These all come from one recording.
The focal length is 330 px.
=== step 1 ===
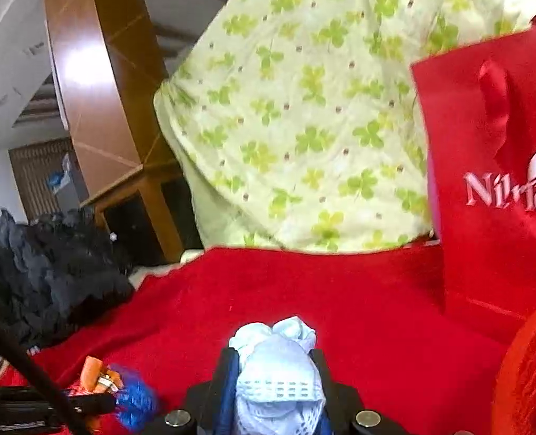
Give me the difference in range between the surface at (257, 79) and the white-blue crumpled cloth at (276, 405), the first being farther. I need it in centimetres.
101.4 cm.
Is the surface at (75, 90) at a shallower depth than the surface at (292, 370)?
No.
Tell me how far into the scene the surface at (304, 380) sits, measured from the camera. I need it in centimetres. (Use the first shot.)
8.8 cm.
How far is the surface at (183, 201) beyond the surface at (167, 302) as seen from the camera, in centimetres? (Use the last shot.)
51.1 cm.
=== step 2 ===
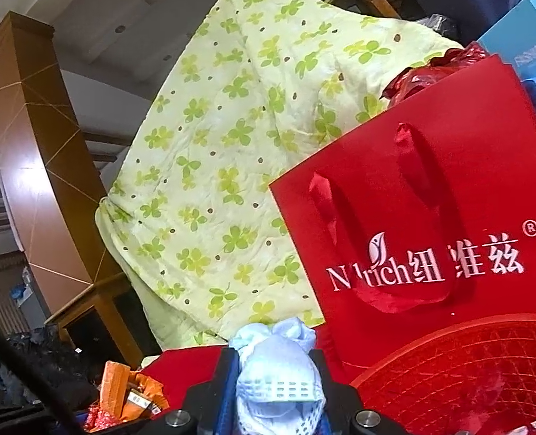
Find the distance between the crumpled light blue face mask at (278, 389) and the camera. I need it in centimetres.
8.2 cm.
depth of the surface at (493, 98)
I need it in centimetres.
18.7 cm.
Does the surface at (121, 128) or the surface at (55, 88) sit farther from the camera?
The surface at (121, 128).
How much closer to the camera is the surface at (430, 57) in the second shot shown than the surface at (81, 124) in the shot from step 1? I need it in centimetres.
73.3 cm.
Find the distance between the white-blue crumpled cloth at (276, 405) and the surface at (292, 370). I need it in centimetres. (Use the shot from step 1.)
1.2 cm.
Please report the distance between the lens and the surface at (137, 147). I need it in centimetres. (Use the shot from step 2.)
133.0 cm.
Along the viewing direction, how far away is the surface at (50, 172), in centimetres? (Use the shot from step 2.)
121.0 cm.
